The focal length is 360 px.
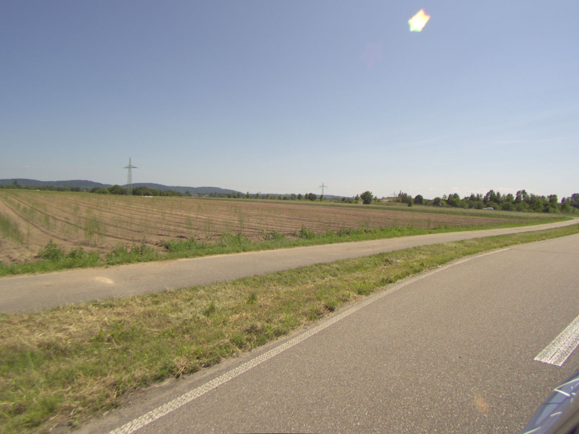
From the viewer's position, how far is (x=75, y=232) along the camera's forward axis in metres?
13.7

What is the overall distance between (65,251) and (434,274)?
937cm

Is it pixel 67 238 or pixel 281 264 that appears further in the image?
pixel 67 238

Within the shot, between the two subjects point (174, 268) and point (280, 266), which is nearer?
point (174, 268)

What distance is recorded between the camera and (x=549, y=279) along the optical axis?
27.9 feet

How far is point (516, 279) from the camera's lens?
8.48 m

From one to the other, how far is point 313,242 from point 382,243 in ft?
11.7

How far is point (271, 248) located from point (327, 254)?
211 centimetres

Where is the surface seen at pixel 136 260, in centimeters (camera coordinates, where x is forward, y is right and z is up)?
(912, -393, -109)

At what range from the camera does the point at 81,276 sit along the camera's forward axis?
7.27m

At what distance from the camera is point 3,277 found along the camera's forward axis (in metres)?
6.90

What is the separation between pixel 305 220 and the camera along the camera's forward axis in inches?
1495

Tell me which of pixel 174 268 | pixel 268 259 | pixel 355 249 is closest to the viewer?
pixel 174 268

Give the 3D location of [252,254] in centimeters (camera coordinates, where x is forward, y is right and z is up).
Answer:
(1134, -118, -114)

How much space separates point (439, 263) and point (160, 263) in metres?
7.75

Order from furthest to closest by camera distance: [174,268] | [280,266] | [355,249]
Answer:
[355,249]
[280,266]
[174,268]

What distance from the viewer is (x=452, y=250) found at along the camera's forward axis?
48.2 feet

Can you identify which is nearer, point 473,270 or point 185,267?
point 185,267

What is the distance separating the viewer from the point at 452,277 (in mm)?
8500

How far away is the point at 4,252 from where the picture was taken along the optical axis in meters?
8.93

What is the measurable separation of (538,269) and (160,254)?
411 inches

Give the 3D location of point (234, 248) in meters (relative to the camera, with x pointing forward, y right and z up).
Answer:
(11.76, -1.82, -1.00)

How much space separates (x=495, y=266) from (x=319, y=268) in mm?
5251
